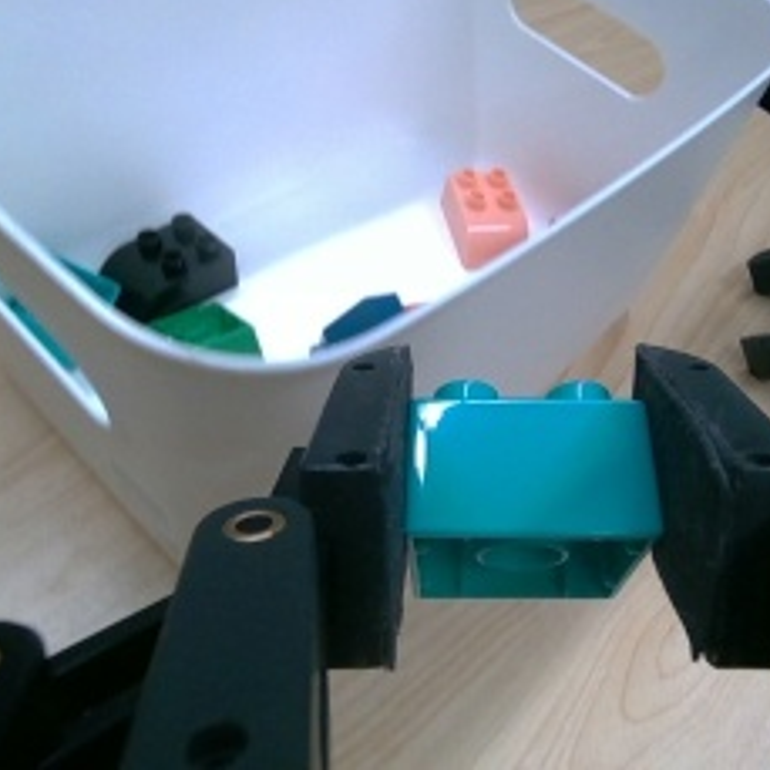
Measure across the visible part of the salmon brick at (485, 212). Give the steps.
True size ≈ 3.7 cm
Edges: (447, 227), (520, 200)
Size in the image = √((520 - 447)² + (227 - 200)²) = 78 px
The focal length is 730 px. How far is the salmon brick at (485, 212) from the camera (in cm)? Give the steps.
Distance = focal length · true size / size in the image = 730 · 3.7 / 78 = 34.6 cm
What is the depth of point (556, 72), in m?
0.33
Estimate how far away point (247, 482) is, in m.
0.16
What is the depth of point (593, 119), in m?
0.33
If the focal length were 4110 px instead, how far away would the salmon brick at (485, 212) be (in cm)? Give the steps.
Distance = focal length · true size / size in the image = 4110 · 3.7 / 78 = 195.0 cm
